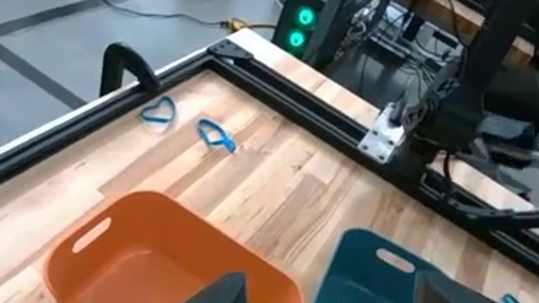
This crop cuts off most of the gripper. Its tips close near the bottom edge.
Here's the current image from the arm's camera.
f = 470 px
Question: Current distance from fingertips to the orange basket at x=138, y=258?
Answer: 42.4 cm

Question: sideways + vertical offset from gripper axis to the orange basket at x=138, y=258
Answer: left: 17.6 cm, down: 15.9 cm

